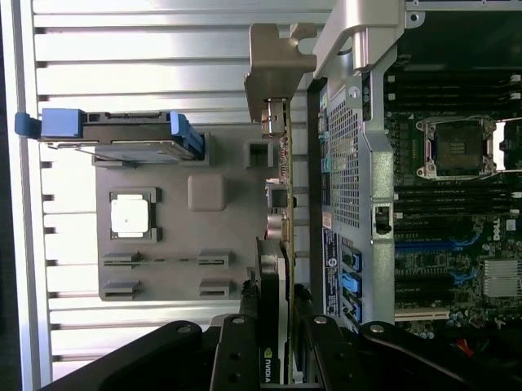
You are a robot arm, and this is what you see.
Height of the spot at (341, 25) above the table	15 cm
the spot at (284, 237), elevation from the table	24 cm
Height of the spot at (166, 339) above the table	30 cm
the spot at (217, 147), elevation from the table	0 cm
